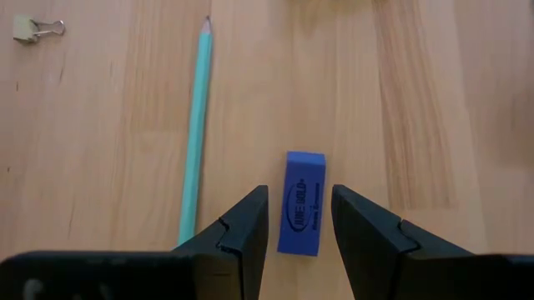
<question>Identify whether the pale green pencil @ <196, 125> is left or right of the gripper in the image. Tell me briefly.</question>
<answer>Left, I think.</answer>
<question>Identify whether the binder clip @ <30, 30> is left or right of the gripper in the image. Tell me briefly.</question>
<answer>Left, I think.</answer>
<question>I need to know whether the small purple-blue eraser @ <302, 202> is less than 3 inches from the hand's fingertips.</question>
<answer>yes</answer>
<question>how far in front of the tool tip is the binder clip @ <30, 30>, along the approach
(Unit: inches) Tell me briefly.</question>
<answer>2.9 inches ahead.</answer>
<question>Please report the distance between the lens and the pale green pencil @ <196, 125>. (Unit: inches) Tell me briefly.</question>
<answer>About 5.8 inches from the camera.</answer>
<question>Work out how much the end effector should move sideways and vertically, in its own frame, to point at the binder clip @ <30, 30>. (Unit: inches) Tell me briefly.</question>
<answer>It's 5.9 inches left and 2.7 inches up.</answer>
